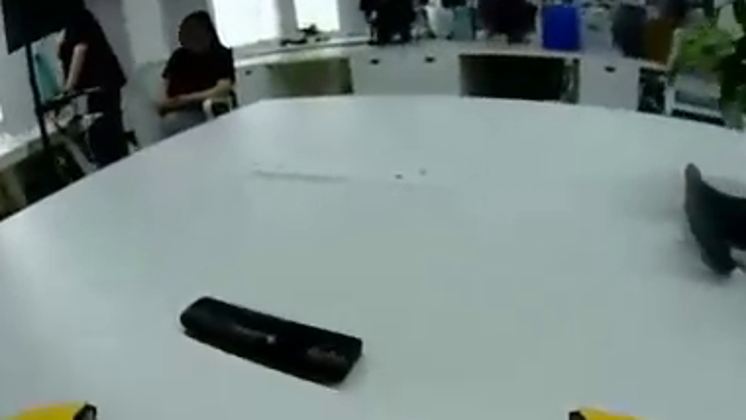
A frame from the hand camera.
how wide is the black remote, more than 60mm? Nope.
